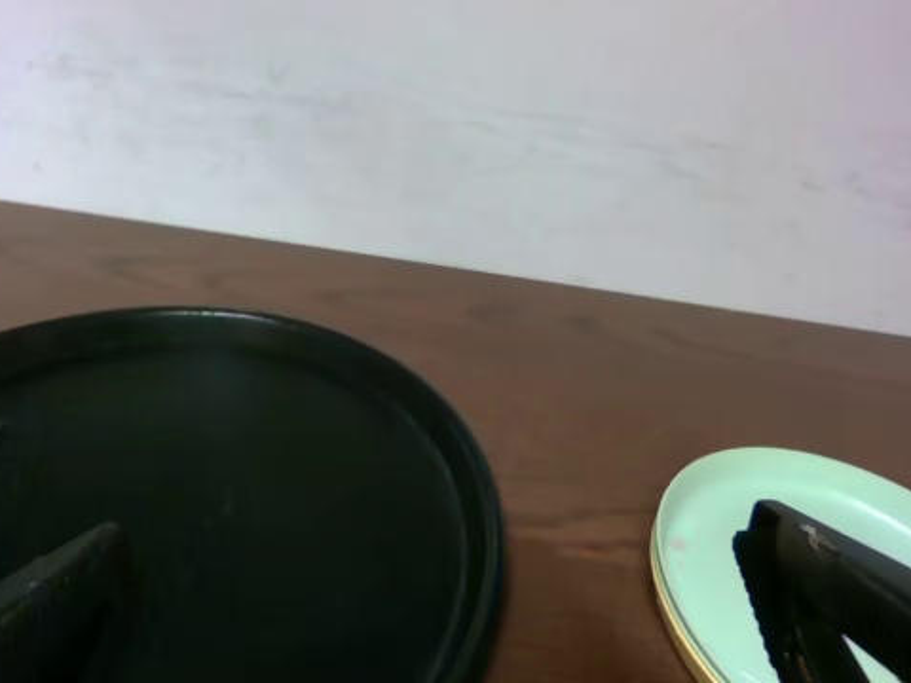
how far r the fingers from the mint-white plate located at (847, 496)
Use mm. 361
